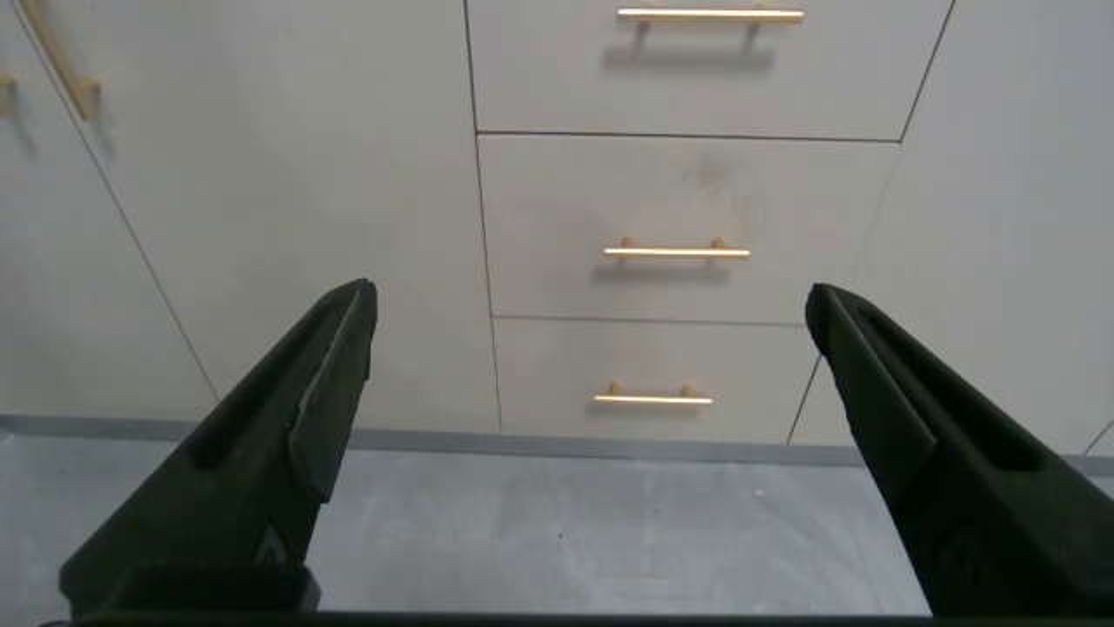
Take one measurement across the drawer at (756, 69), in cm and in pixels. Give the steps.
Real size ≈ 40.9 cm
Endpoints: (474, 69), (925, 69)
Apparent size = 925 - 474 = 451 px
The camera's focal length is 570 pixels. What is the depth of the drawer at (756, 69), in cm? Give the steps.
Depth = focal length × real size / apparent size = 570 × 40.9 / 451 = 51.7 cm
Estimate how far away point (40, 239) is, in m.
0.66
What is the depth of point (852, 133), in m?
0.55
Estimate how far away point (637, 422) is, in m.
0.83
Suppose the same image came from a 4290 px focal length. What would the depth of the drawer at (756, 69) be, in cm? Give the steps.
Depth = focal length × real size / apparent size = 4290 × 40.9 / 451 = 389.0 cm
